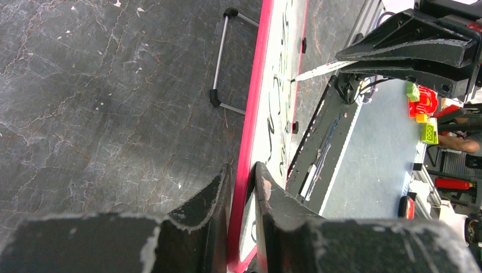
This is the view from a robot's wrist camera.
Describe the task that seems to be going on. One gripper seems to be holding a framed board steady while another robot arm works on its surface with a thin white tool.
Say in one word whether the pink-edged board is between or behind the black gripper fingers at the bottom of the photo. Between
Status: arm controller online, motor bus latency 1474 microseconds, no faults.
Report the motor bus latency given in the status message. 1474 microseconds
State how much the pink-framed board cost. The photo doesn't show what the board cost, so I can't tell.
How far away is the whiteboard @ [251, 131] from the hand's fingertips? 1.3 in
